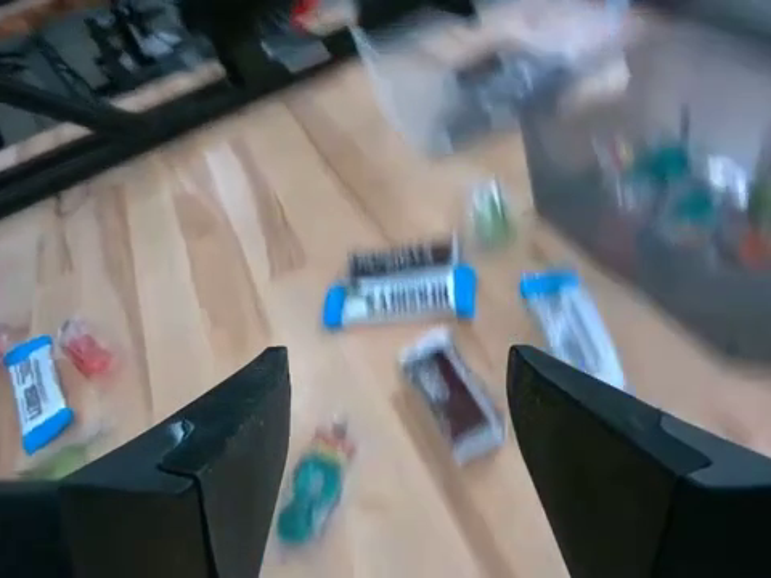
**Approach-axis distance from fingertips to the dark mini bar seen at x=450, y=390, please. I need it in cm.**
13.8 cm

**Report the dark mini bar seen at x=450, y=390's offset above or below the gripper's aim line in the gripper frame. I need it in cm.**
9.1 cm down

